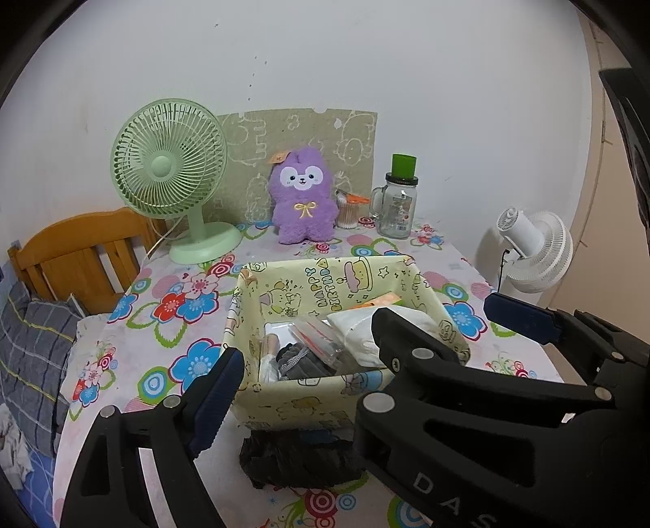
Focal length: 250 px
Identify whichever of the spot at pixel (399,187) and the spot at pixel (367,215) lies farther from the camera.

the spot at pixel (367,215)

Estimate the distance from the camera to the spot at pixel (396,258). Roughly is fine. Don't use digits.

eleven inches

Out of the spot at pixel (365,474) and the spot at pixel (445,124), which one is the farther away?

the spot at pixel (445,124)

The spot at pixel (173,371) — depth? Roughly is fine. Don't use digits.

ten inches

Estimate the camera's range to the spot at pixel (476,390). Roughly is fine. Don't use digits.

two inches

